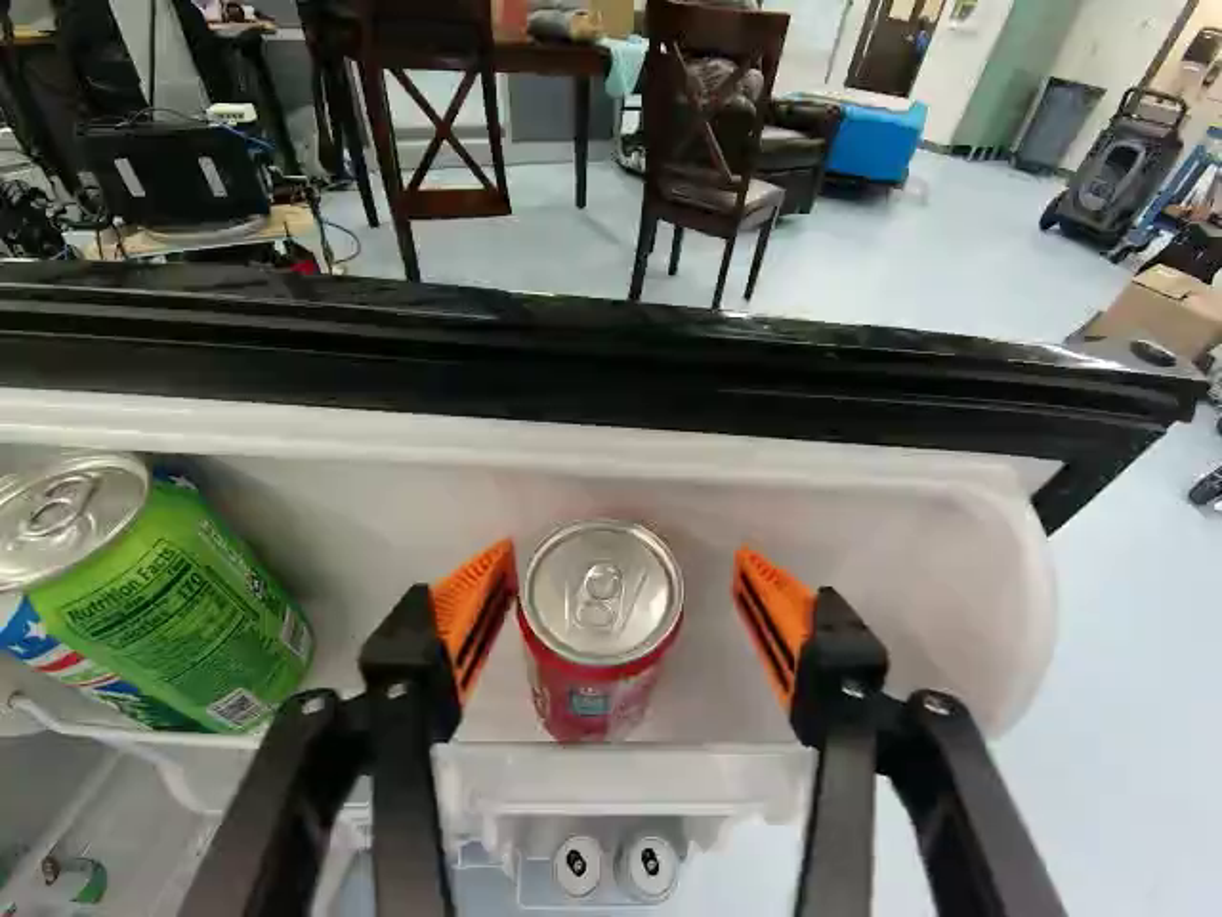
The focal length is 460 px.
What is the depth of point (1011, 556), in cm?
14.6
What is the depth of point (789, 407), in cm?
13.9
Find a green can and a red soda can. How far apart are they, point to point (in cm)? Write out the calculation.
Green can: pixel (176, 606), depth ≈ 14.1 cm
Red soda can: pixel (589, 684), depth ≈ 14.3 cm
Offset in the image plane ≈ 13.3 cm
Depth offset = 14.3 - 14.1 = 0.2 cm
Distance = √(offset in the image plane² + depth offset²) = √(13.3² + 0.2²) = 13.3 cm
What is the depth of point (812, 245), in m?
2.627
